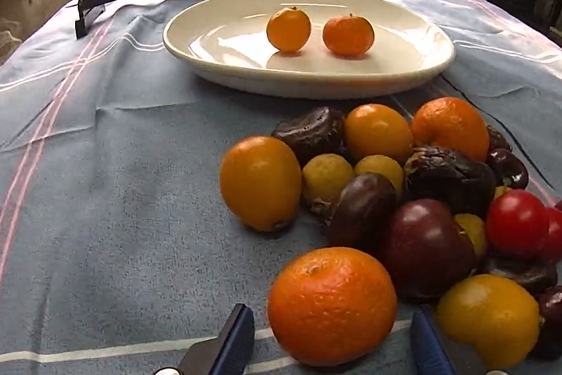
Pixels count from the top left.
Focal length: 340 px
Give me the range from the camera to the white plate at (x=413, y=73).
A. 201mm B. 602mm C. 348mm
A
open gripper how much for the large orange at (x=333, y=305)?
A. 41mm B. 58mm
A
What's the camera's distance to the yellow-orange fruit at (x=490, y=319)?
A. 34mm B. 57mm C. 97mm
C
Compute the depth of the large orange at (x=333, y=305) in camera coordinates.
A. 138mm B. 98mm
B
